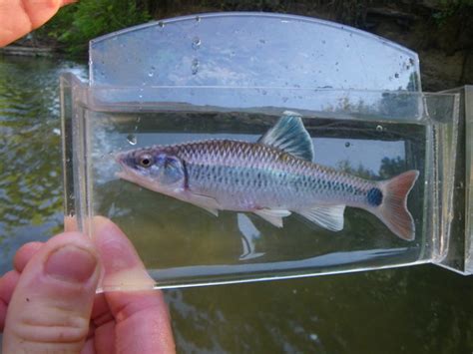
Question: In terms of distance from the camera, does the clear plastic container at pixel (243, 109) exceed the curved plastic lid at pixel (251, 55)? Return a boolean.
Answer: false

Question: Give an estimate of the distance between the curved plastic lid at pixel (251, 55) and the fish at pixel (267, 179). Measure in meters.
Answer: 0.061 m

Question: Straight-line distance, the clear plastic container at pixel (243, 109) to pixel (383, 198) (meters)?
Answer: 0.049 m

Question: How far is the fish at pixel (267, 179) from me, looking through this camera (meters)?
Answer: 0.214 m

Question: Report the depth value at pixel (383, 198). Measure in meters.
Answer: 0.223 m

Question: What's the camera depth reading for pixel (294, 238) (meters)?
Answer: 0.220 m

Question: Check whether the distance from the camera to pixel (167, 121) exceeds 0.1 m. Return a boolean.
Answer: true

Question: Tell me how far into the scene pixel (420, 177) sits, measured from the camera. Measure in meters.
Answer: 0.230 m

